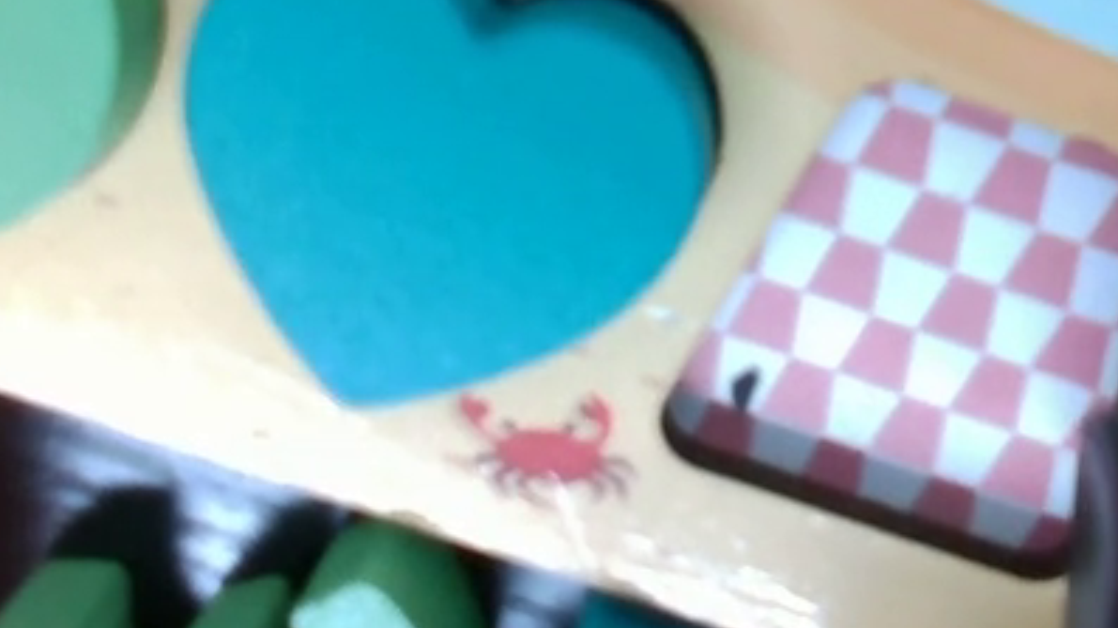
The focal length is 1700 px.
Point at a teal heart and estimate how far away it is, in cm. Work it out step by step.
Position in the image: (454, 170)
Edges: (225, 232), (666, 12)
Span in the image = √((666 - 225)² + (232 - 12)²) = 493 px
Actual span ≈ 3.0 cm
Distance from the camera = focal length × actual span / span in the image = 1700 × 3.0 / 493 = 10.3 cm
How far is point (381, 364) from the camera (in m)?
0.11
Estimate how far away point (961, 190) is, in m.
0.11
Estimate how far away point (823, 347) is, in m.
0.11
